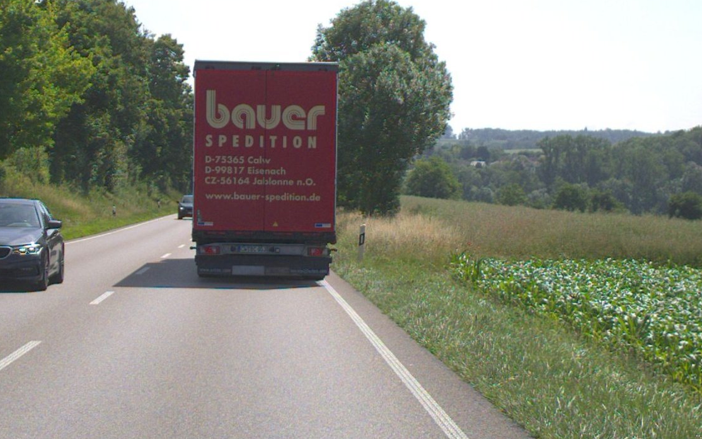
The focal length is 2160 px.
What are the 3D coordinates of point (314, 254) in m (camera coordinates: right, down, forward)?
(-0.68, 0.64, 39.73)

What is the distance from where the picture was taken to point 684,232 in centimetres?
6008

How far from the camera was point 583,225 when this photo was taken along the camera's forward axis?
6062 cm

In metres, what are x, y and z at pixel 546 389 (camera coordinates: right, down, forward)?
(1.40, 1.21, 15.54)

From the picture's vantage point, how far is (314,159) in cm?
3740

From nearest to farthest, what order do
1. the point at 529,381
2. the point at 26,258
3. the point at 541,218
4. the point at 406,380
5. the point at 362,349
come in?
1. the point at 529,381
2. the point at 406,380
3. the point at 362,349
4. the point at 26,258
5. the point at 541,218

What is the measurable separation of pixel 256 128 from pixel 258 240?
4064 millimetres

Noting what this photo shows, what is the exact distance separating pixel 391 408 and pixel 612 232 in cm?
4460

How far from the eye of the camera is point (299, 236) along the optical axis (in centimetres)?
4097

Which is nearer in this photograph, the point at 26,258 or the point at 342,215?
the point at 26,258

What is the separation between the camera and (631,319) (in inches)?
1261

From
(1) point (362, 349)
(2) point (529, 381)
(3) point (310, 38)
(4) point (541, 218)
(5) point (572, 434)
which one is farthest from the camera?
(4) point (541, 218)

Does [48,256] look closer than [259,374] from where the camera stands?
No

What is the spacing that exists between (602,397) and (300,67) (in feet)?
75.0

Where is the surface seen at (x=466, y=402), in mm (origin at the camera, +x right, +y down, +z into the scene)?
(863, 1359, 16181)

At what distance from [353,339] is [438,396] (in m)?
6.55

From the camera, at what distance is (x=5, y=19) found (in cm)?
6367

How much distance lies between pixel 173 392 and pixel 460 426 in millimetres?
2992

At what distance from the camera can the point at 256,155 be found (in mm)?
37426

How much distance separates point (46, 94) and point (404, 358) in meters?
45.1

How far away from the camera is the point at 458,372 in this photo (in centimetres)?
1899

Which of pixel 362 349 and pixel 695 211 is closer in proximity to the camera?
pixel 362 349

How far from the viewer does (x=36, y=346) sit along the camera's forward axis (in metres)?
21.0
